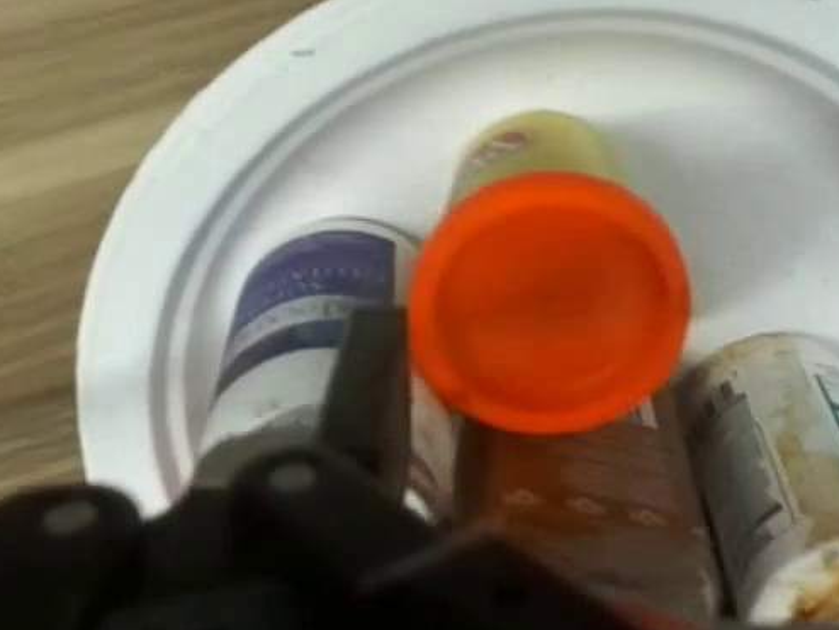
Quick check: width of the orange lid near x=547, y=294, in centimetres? 4.9 centimetres.
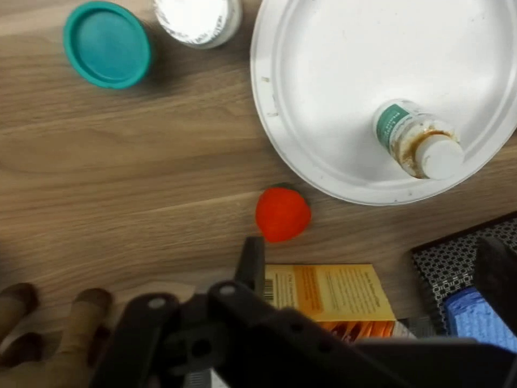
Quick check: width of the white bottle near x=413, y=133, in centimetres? 3.8 centimetres.
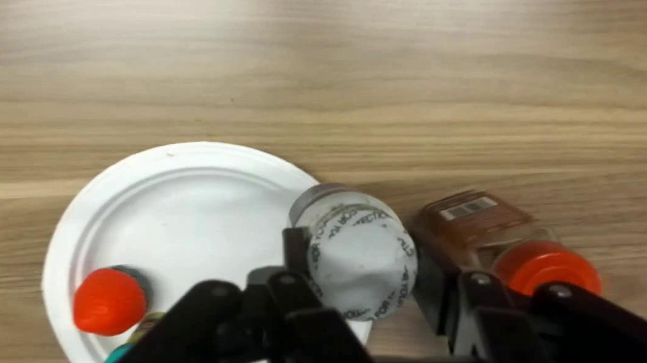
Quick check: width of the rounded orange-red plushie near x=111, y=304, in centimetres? 4.5 centimetres.
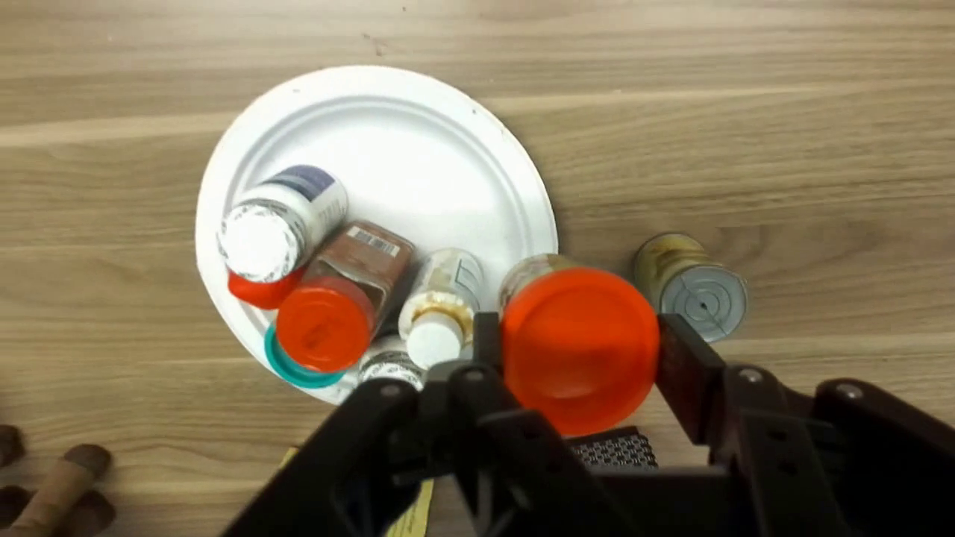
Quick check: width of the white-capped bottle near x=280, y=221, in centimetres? 4.4 centimetres.
